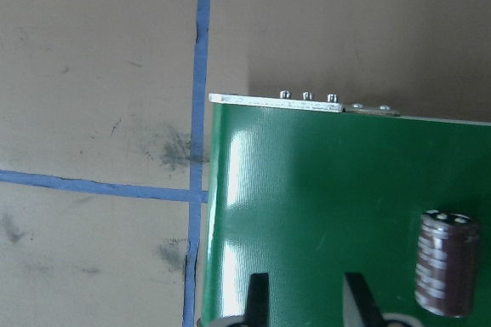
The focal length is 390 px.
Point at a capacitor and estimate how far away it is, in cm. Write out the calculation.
Location: (448, 239)
Edge pixels: (441, 315), (451, 213)
Apparent size = sqrt((451 - 441)^2 + (315 - 213)^2) = 102 px
Actual size: about 5.6 cm
Distance from the camera = focal length * actual size / apparent size = 390 * 5.6 / 102 = 21.4 cm
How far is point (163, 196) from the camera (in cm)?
32.6
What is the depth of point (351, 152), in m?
0.233
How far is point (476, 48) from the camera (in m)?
0.282
